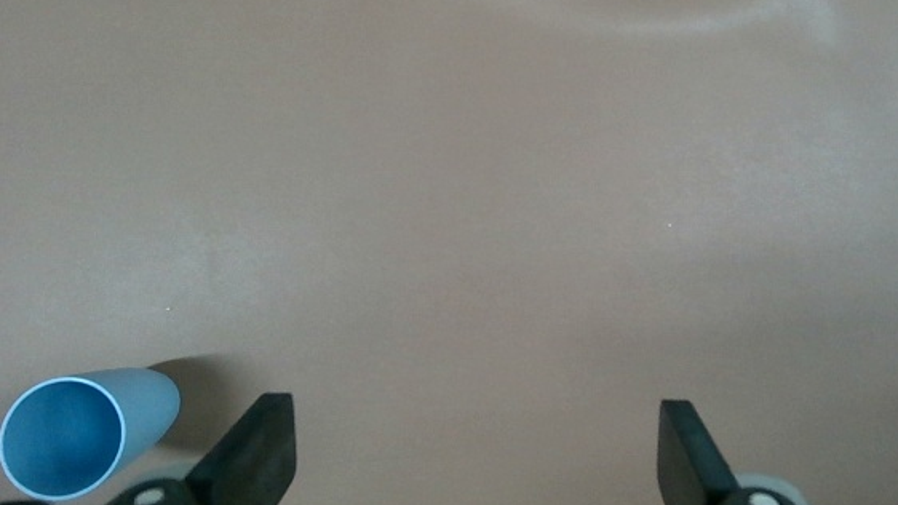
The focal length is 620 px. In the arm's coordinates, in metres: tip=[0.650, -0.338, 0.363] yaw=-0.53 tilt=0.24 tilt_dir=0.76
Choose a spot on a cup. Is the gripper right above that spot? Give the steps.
Cup: at (72, 430)
Where the gripper would land: (476, 337)
Gap right in the image ≈ -0.300 m
Gap up in the image ≈ -0.061 m
Image right, in the arm's axes = (cos(yaw), sin(yaw)) = (cos(-0.53), sin(-0.53)) = (0.863, -0.506)
Image up, in the arm's axes = (-sin(yaw), cos(yaw)) = (0.506, 0.863)
Move = gap right * image right + gap up * image up = -0.300 * (0.863, -0.506) + (-0.061) * (0.506, 0.863) = (-0.290, 0.099) m
Goal = tip + move = (0.650, -0.338) + (-0.290, 0.099) = (0.360, -0.239) m
Distance to move = sqrt((-0.290)^2 + 0.099^2) = 0.306 m
Lined up (within 0.02 m)? 0.306 >= 0.02, so no
